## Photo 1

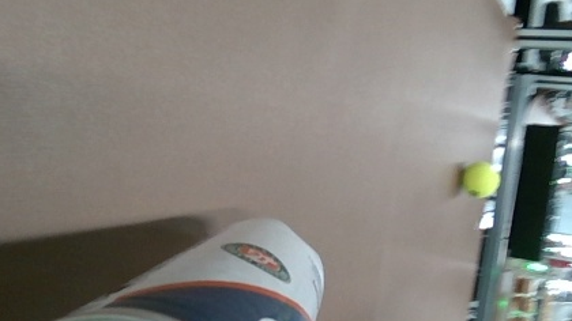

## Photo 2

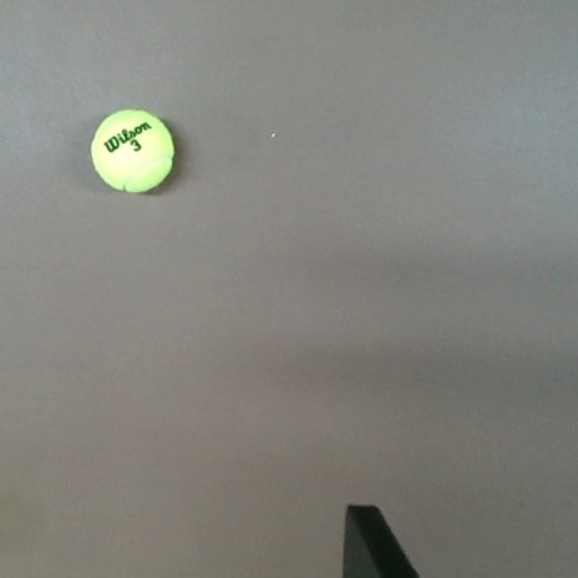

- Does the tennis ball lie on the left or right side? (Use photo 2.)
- Left.
